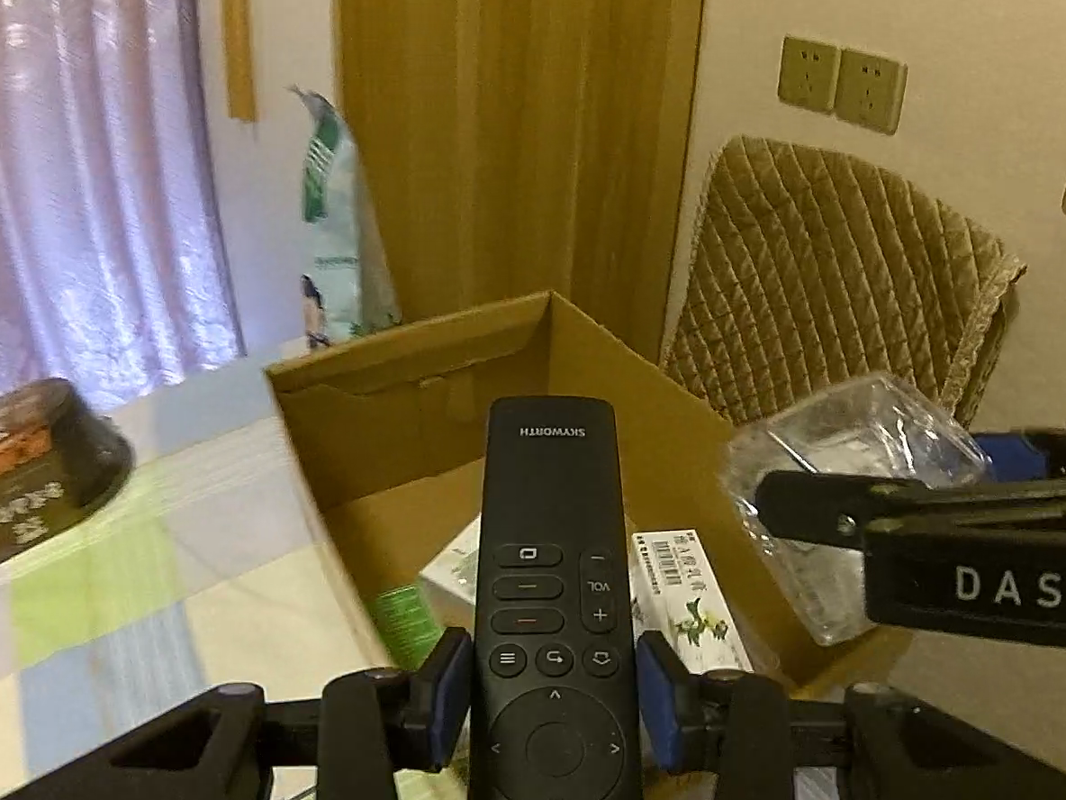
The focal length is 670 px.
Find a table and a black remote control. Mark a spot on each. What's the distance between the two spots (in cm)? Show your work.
Table: at (87, 627), depth: about 37.1 cm
Black remote control: at (553, 590), depth: about 15.7 cm
Offset across the image: about 33.0 cm
Depth offset = 37.1 - 15.7 = 21.4 cm
Straight-line distance = sqrt(offset across the image^2 + depth offset^2) = sqrt(33.0^2 + 21.4^2) = 39.3 cm
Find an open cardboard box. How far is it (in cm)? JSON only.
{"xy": [429, 410], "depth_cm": 46.4}
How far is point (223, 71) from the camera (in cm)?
80.1
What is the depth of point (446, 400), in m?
0.47
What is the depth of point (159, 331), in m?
1.27
